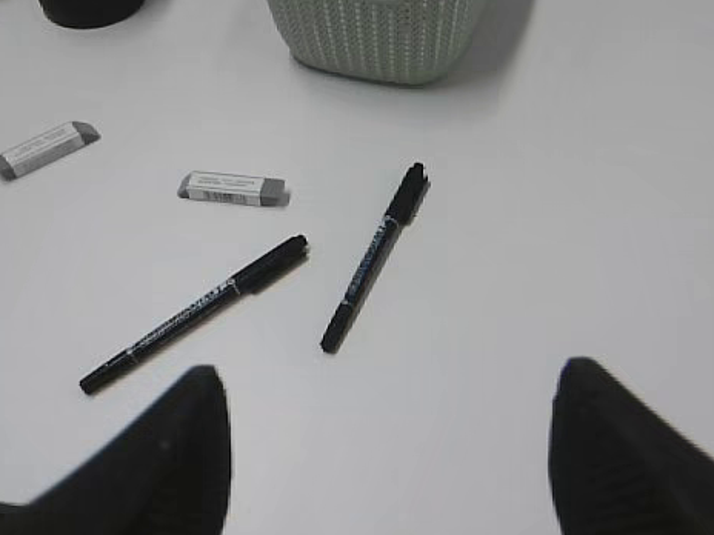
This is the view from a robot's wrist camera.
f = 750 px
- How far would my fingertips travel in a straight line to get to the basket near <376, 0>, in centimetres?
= 38
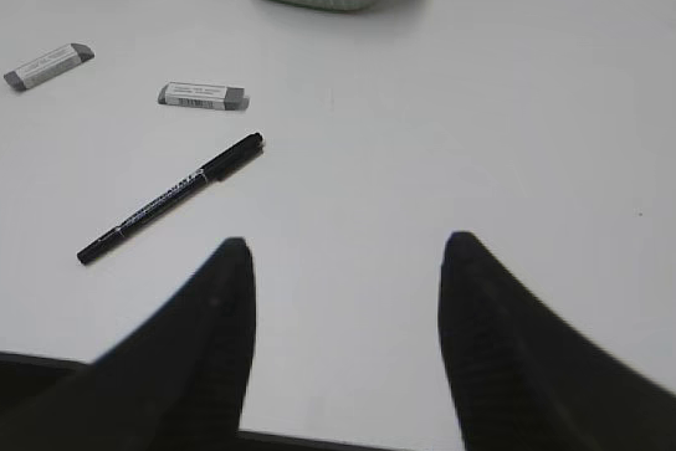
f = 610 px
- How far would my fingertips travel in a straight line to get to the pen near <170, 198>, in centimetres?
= 29
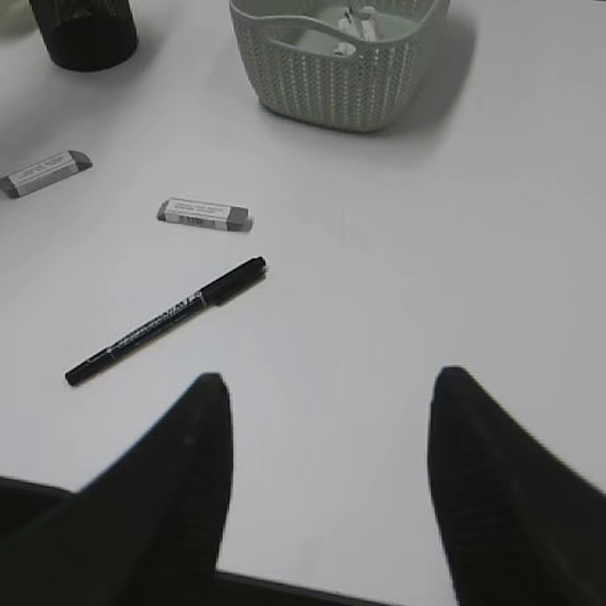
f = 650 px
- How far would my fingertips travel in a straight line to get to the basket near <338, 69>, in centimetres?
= 38
